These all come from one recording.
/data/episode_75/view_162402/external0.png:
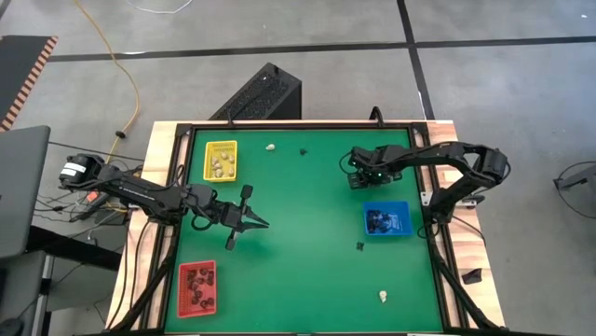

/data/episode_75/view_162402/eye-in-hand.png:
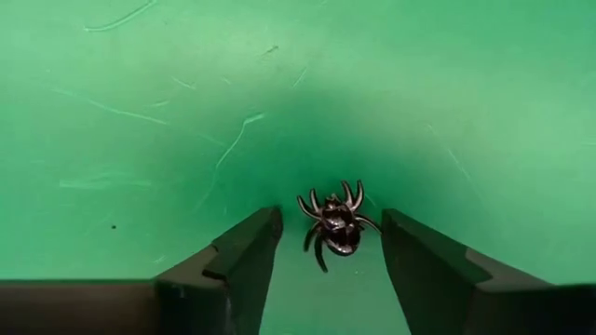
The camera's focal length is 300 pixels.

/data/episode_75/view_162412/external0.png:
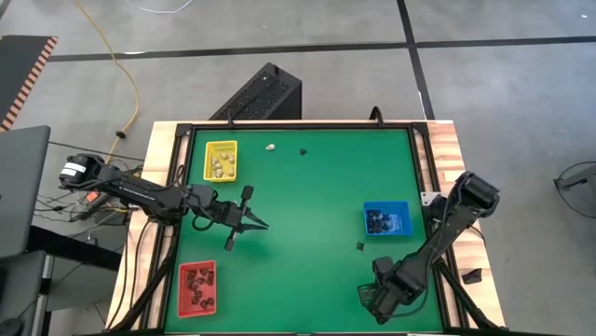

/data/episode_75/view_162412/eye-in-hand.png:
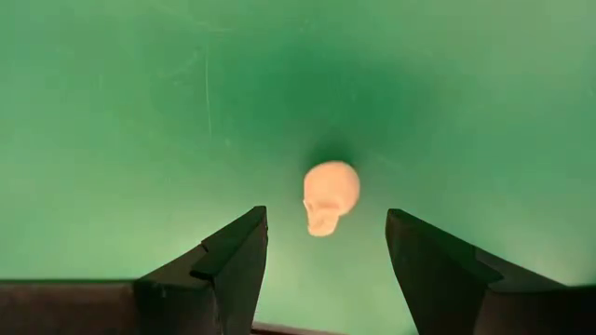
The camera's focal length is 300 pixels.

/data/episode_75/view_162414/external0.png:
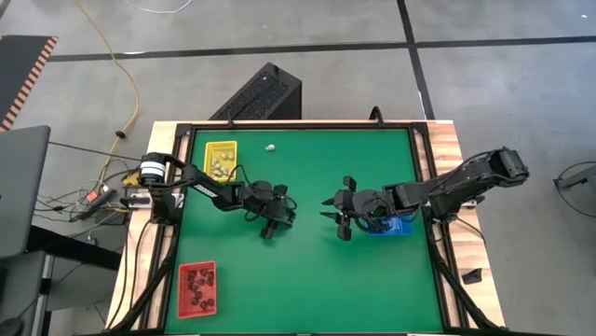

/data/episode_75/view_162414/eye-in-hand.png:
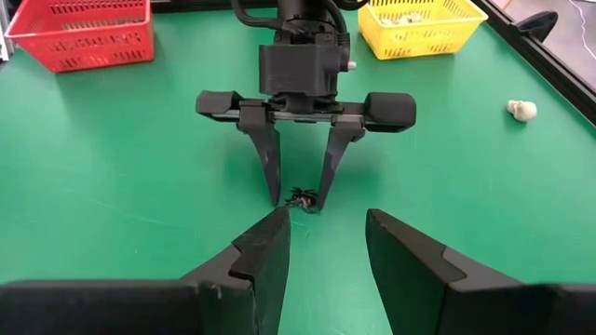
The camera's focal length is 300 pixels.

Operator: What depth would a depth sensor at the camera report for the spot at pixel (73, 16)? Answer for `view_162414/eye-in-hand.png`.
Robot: Approximately 423 millimetres.
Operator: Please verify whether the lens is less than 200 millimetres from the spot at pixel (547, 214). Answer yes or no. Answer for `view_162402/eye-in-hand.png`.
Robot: Yes.
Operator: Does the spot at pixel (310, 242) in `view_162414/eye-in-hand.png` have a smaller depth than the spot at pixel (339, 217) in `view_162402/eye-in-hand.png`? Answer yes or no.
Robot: No.
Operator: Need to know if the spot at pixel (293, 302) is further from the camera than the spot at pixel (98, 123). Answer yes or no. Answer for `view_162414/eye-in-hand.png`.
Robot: No.
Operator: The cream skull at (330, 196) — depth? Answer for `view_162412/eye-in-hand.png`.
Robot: Approximately 116 millimetres.
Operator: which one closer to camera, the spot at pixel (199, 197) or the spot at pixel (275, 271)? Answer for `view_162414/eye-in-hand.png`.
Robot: The spot at pixel (275, 271).
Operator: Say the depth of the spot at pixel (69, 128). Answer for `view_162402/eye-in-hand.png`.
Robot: Approximately 97 millimetres.
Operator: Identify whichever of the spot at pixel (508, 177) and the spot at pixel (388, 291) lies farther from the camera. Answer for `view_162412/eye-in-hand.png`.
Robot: The spot at pixel (388, 291).
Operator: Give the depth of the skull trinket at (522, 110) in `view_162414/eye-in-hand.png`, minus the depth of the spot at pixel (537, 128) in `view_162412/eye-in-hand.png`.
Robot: 232 millimetres.
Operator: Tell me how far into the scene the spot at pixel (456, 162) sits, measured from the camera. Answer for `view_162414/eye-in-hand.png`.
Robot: Approximately 316 millimetres.
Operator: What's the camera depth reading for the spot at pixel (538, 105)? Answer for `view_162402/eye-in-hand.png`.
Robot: Approximately 96 millimetres.
